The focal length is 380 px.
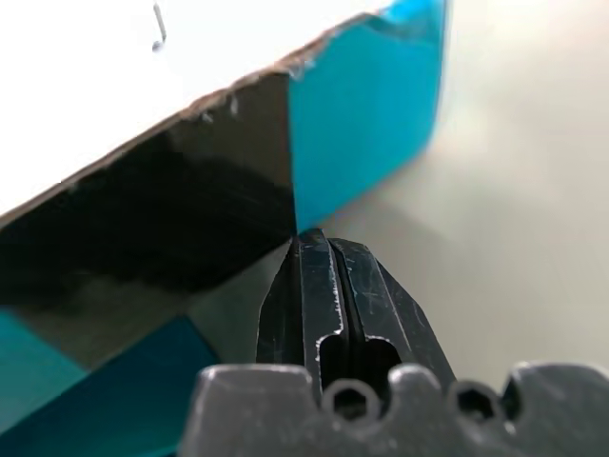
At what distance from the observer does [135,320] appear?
76 millimetres

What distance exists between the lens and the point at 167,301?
77mm

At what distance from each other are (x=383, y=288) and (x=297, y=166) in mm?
29

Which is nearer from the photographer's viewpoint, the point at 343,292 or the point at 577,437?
the point at 577,437

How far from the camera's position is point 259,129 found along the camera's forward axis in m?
0.065

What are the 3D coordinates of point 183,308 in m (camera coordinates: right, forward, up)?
(-0.025, 0.080, -0.017)

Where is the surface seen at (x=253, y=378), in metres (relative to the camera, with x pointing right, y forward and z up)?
(-0.006, 0.048, -0.019)

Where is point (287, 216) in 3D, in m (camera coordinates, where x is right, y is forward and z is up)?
(-0.003, 0.084, 0.002)

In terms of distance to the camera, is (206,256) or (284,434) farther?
(206,256)

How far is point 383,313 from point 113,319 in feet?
0.175

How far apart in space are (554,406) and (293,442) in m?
0.032

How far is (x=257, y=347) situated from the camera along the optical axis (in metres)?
0.062

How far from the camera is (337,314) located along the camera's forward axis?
62 millimetres

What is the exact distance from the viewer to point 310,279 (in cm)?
6.8

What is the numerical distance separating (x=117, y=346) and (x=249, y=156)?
0.159ft

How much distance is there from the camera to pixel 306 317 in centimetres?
6.1

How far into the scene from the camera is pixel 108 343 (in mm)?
77

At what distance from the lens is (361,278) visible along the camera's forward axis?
7.0 centimetres

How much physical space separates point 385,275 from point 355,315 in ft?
0.040

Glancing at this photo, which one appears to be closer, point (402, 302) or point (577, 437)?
point (577, 437)

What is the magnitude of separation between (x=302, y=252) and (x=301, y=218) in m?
0.015
